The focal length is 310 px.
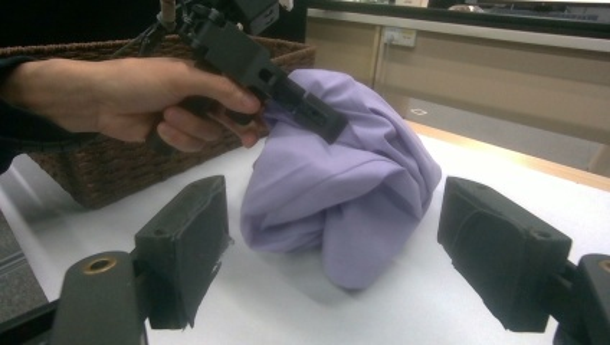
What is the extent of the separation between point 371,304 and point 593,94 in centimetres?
162.2

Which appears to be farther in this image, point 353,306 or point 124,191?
point 124,191

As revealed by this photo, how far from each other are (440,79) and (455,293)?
5.415 feet

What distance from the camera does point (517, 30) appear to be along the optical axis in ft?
4.224

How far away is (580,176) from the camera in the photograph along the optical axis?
0.461m

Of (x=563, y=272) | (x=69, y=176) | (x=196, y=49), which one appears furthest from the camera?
(x=69, y=176)

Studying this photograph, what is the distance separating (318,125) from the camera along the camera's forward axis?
232 millimetres

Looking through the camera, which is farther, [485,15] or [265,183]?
[485,15]

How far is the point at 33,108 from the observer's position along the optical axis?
22.7 cm

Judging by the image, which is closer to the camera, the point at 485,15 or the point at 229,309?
the point at 229,309

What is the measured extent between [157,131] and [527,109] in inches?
67.91

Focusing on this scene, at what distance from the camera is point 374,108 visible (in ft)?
0.809

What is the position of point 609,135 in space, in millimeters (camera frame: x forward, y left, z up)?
(1331, -1304, 156)

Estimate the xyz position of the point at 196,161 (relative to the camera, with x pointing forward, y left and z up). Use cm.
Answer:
(41.0, 14.2, 1.4)

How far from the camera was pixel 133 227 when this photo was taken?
309mm

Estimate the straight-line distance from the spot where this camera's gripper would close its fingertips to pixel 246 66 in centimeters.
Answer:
13.0

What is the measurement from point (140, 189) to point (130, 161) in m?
0.036

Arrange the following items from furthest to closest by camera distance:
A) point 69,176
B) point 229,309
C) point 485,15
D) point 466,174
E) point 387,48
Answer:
point 387,48 > point 485,15 > point 466,174 > point 69,176 > point 229,309

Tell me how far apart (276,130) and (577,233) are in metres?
0.330

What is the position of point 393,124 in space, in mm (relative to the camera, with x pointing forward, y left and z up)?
(246, -70, 38)

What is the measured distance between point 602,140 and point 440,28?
0.856m

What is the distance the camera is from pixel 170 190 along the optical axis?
0.365 meters

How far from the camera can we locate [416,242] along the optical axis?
304 millimetres

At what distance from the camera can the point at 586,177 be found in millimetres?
459

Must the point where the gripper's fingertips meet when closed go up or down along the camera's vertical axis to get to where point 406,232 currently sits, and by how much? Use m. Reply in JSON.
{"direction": "down", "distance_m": 0.041}

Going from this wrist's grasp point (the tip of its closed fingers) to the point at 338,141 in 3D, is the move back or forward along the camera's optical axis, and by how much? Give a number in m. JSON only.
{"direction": "forward", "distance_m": 0.123}

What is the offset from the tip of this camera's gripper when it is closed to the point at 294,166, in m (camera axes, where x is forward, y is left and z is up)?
(0.104, 0.016, 0.011)
